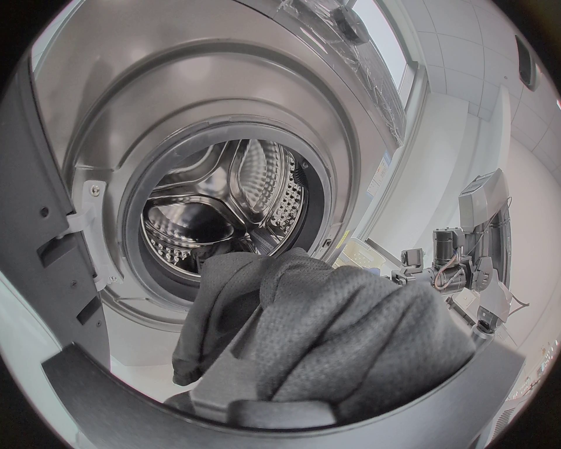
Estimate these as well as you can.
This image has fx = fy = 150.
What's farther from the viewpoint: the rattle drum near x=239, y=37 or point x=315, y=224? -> Not in view.
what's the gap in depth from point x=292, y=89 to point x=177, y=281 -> 10.2 cm.
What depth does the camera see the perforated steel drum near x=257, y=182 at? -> 50.5 cm.
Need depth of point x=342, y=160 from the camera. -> 22.7 cm.
